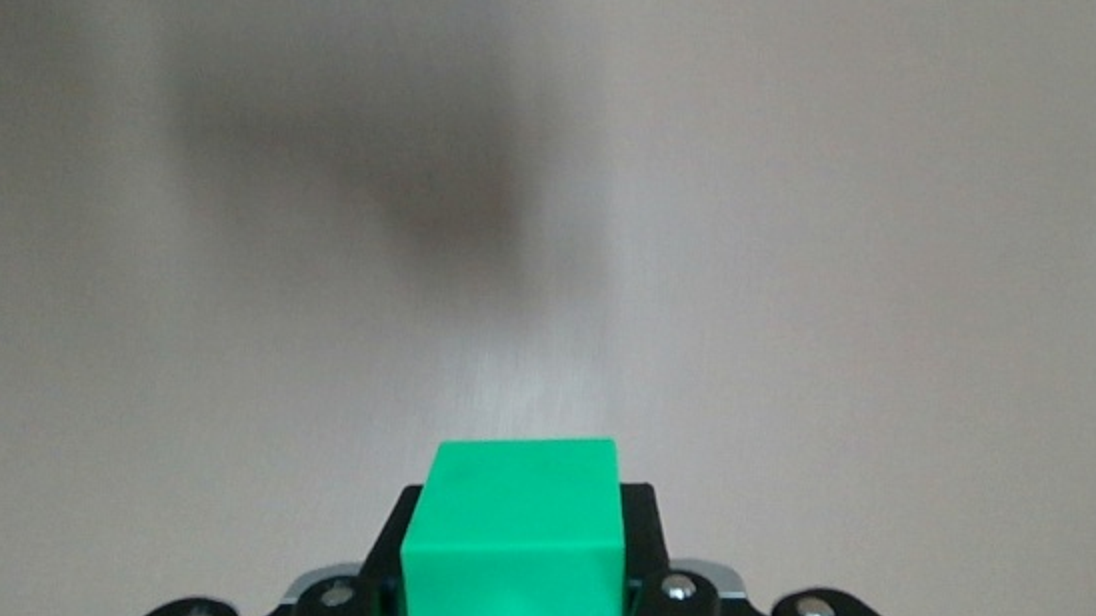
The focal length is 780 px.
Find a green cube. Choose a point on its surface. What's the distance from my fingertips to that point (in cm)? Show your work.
Where the fingertips would meet: at (528, 524), depth ≈ 16.4 cm
Green cube: at (515, 541), depth ≈ 11.9 cm
Forward = object depth - fingertip depth = 11.9 - 16.4 = -4.5 cm
Right of the fingertips ≈ 0.1 cm
Down from the fingertips ≈ -1.4 cm
Distance = √(forward² + right² + down²) = √((-4.5)² + 0.1² + (-1.4)²) = 4.7 cm
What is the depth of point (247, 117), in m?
0.258
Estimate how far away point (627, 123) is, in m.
0.275
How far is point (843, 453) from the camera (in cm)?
29.6
